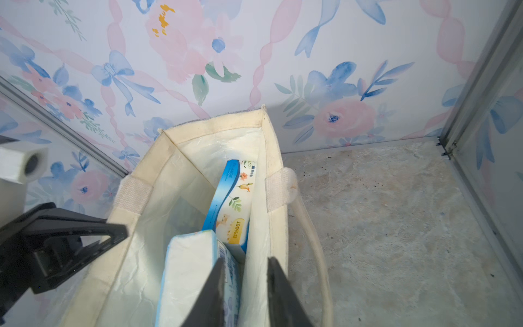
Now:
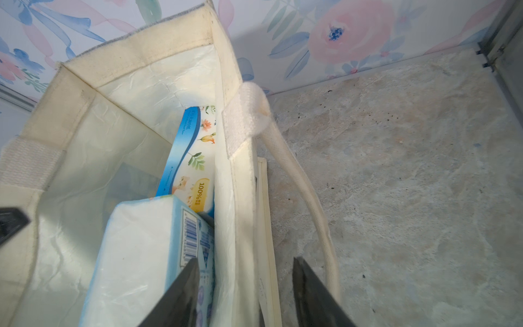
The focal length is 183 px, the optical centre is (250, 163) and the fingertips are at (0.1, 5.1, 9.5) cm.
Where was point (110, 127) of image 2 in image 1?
[178, 170]
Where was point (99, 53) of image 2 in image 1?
[187, 125]
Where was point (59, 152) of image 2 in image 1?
[150, 187]
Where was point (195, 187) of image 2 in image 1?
[234, 224]
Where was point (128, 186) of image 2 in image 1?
[179, 215]
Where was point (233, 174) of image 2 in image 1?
[271, 224]
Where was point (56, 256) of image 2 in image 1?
[135, 266]
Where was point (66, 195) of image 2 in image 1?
[148, 219]
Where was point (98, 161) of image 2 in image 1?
[168, 195]
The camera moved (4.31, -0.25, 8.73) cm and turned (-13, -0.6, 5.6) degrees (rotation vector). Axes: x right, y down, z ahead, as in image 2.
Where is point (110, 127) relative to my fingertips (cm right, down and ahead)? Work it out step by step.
In image 1: (178, 170)
Lens distortion: small
Without the rotation = (178, 170) rotated by (13, 0.6, -5.6) degrees = (178, 135)
Parallax in x = 178 - 110 = 68 px
Pixels from centre = 178 - 250 = -72 px
Depth = (focal length · move right - pixels from centre · move ahead) / parallax = (183 · 4.31 - (-72) · 8.73) / 68 = (788.73 - (-628.56)) / 68 = 1417.29 / 68 = 20.8 cm
Right of the camera ≈ -15.8 cm
Down from the camera ≈ -3.8 cm
Offset = (right, down, depth) - fingertips = (-15.8, -3.8, 20.8) - (0.1, 5.1, 9.5) = (-15.9, -8.9, 11.3) cm
Between the fingers? no
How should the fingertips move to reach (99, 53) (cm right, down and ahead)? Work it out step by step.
In image 1: (187, 125)
Lens distortion: small
Without the rotation = (187, 125) rotated by (13, 0.6, -5.6) degrees = (179, 86)
Parallax in x = 179 - 99 = 80 px
Pixels from centre = 179 - 250 = -71 px
Depth = (focal length · move right - pixels from centre · move ahead) / parallax = (183 · 4.31 - (-71) · 8.73) / 80 = (788.73 - (-619.83)) / 80 = 1408.56 / 80 = 17.6 cm
Right of the camera ≈ -14.5 cm
Down from the camera ≈ -9.9 cm
Offset = (right, down, depth) - fingertips = (-14.5, -9.9, 17.6) - (0.1, 5.1, 9.5) = (-14.6, -15.0, 8.1) cm
Between the fingers? no
